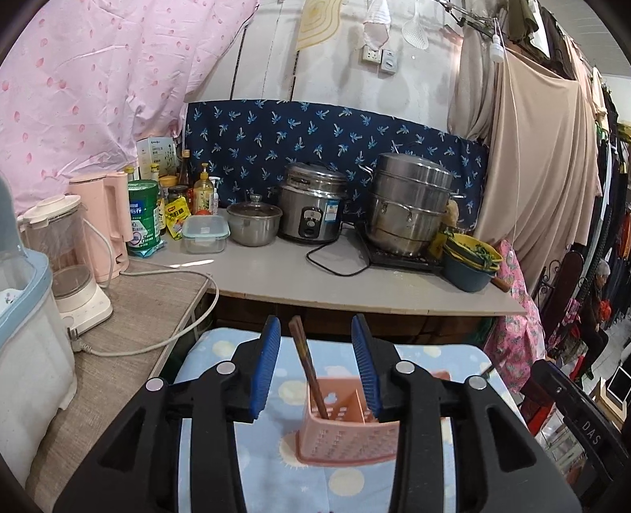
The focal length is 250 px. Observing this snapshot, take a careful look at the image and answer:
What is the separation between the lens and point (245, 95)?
93.8 cm

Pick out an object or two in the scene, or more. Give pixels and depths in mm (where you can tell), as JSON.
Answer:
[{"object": "grey counter", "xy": [356, 281], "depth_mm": 689}, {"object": "pink perforated utensil holder", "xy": [347, 432], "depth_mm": 206}, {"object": "pink kettle", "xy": [108, 227], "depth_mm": 399}, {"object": "blender", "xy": [70, 269]}, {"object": "rice cooker", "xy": [312, 209], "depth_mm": 795}, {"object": "steel steamer pot", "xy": [411, 205], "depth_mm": 707}]

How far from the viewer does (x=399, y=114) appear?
1007 millimetres

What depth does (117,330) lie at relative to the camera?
32.0 centimetres

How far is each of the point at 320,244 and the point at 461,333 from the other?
26.23 inches

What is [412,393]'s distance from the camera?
0.202 ft

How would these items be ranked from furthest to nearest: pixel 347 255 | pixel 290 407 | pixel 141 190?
pixel 347 255 → pixel 141 190 → pixel 290 407

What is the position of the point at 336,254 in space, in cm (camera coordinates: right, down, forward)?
(6.9, -0.6, 82.7)

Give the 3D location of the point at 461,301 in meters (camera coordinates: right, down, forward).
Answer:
(0.459, 0.141, 0.668)

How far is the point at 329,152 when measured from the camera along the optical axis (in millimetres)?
979

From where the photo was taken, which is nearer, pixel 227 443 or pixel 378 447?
pixel 227 443

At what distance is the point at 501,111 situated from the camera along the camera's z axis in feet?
2.48

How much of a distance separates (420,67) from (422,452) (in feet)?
4.63

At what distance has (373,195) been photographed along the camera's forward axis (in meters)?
0.80

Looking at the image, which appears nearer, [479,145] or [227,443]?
[227,443]

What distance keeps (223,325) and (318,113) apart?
884 millimetres

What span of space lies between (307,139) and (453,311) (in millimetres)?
848

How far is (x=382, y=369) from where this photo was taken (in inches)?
3.05
